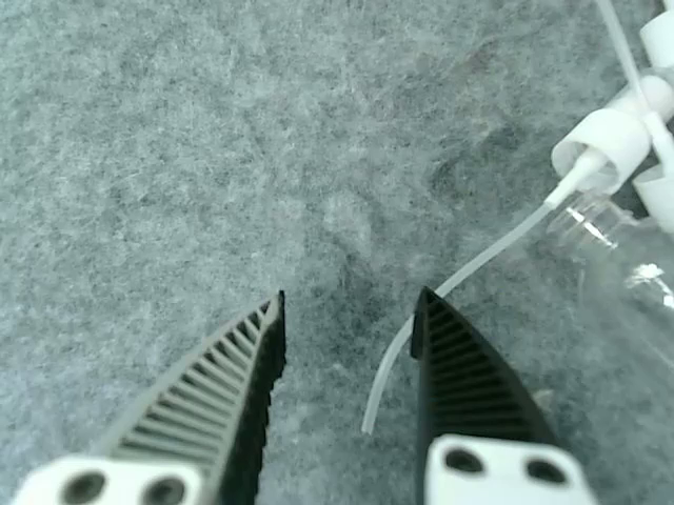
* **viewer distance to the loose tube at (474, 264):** 5.7 in.
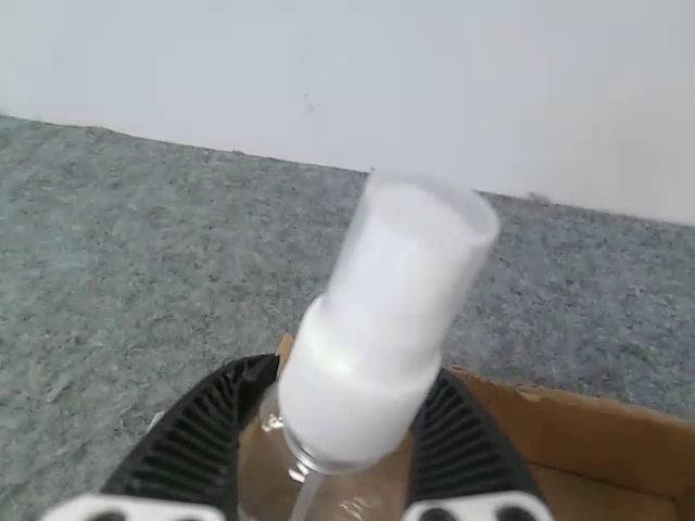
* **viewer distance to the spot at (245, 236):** 14.0 in.
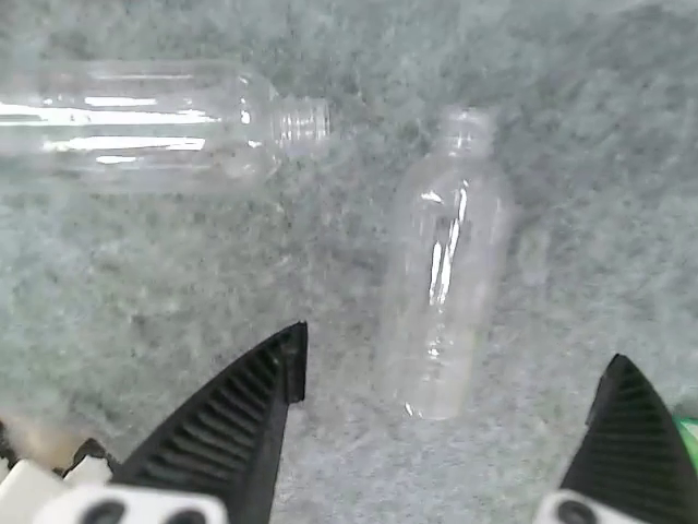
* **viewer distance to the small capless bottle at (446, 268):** 8.3 in.
